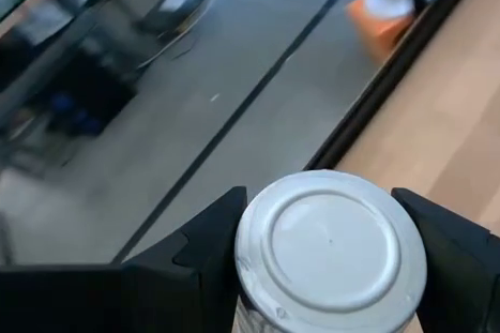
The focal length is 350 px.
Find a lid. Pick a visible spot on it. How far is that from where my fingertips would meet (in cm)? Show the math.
Where the fingertips would meet: pixel (310, 204), depth: about 11.0 cm
Lid: pixel (331, 253), depth: about 8.1 cm
Forward = object depth - fingertip depth = 8.1 - 11.0 = -2.9 cm
Right of the fingertips: about 0.2 cm
Down from the fingertips: about 0.6 cm
Distance = sqrt(forward^2 + right^2 + down^2) = sqrt((-2.9)^2 + 0.2^2 + 0.6^2) = 3.0 cm
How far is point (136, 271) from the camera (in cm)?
4.2
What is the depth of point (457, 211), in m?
0.30
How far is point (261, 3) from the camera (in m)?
2.54
